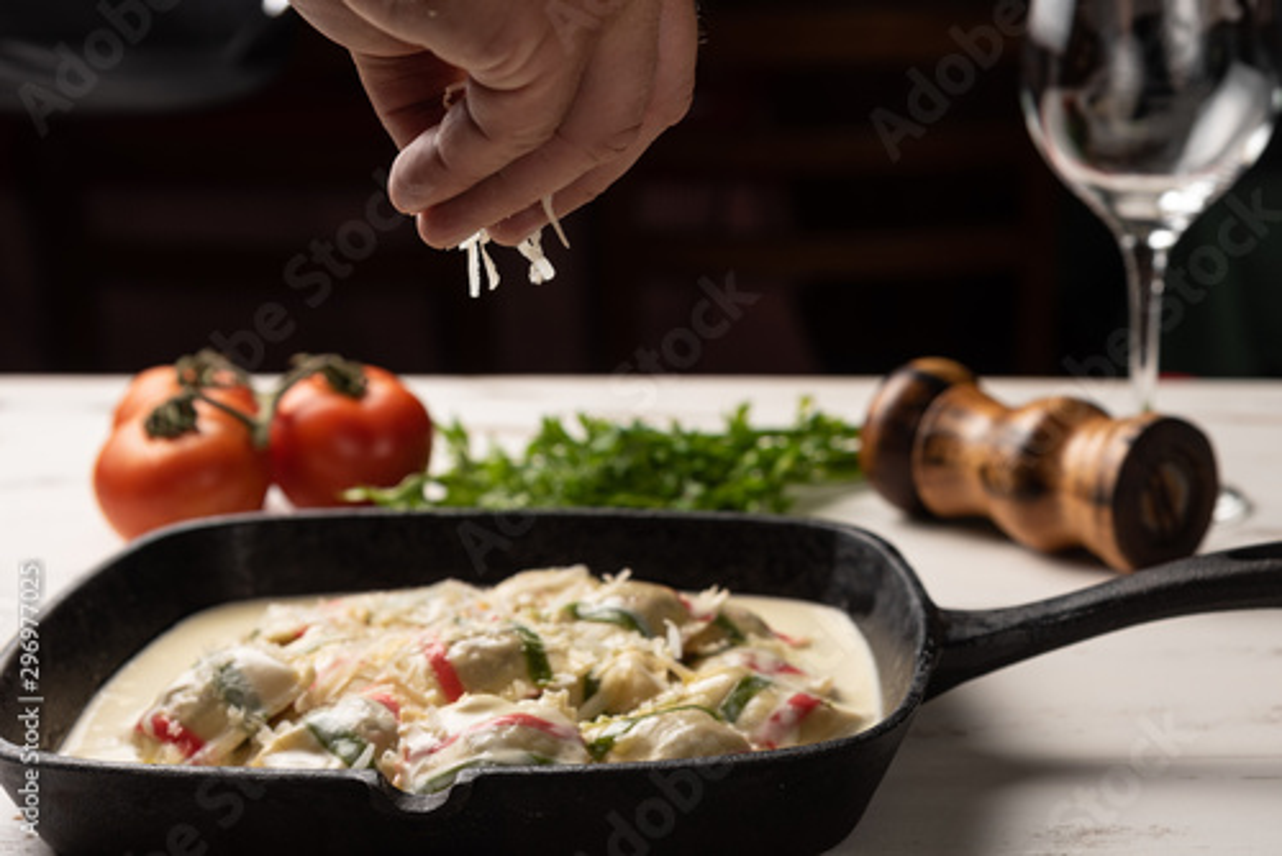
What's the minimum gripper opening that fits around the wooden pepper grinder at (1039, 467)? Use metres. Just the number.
0.049
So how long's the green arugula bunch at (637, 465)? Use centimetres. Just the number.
18.5
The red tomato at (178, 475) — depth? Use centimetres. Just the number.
92.6
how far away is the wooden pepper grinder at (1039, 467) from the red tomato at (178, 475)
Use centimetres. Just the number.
30.4
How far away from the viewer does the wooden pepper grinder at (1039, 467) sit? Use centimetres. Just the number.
86.5
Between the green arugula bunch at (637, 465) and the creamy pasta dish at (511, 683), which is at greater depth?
green arugula bunch
